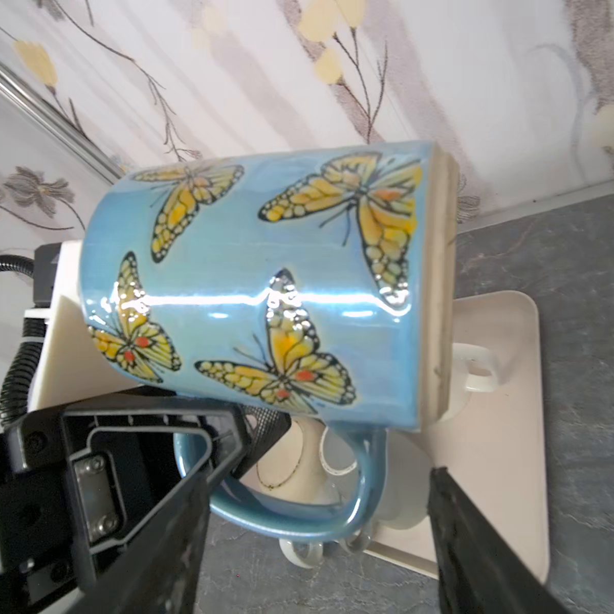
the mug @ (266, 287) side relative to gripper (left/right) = Left.
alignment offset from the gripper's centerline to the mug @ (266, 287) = Left: 1.1 centimetres, up: 5.0 centimetres.
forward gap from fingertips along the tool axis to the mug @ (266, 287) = 1.7 centimetres.
